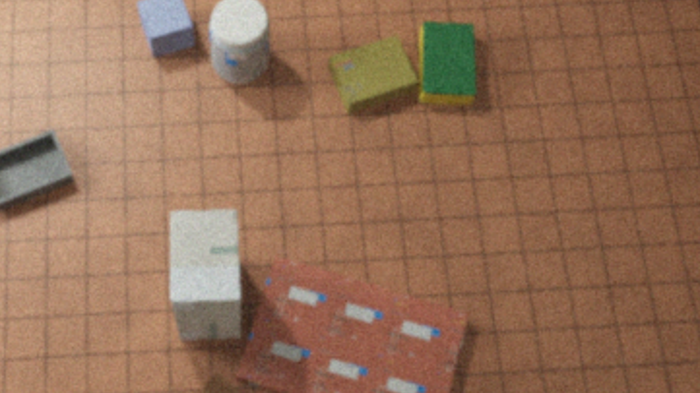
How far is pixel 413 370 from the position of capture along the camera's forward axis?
4.008 feet

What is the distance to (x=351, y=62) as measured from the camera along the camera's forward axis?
1.327 m

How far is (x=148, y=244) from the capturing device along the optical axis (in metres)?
1.261

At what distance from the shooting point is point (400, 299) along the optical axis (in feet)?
4.089

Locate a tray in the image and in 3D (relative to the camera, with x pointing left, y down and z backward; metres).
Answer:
[24, 171], at (0.373, -0.028, -1.274)

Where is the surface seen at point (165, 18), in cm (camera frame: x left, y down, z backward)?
(21.4, -20.7, -130.1)

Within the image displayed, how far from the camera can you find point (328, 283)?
124.5cm

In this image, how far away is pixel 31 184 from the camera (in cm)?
126.9

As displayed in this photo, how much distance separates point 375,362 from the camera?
122.0 centimetres

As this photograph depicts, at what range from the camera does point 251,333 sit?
121.8 centimetres
